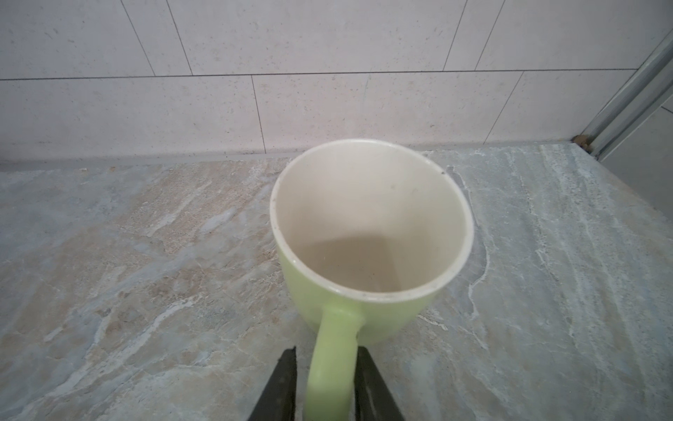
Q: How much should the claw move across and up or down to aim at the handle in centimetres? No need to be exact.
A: 0 right, 2 up
